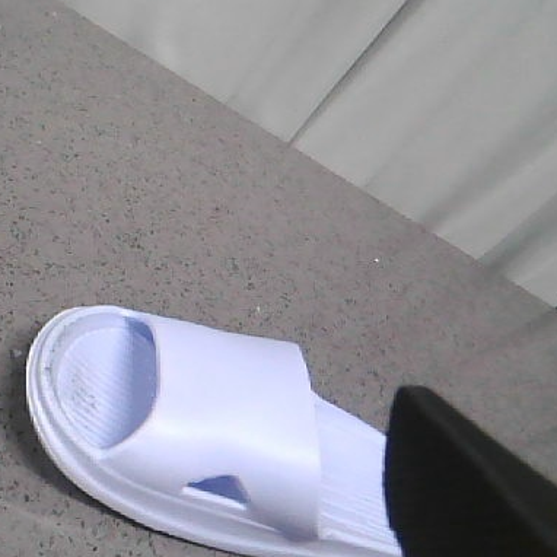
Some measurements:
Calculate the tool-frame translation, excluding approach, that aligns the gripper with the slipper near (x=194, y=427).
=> Right 0.3 centimeters, down 10.5 centimeters
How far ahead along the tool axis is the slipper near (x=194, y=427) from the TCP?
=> 14.6 centimeters
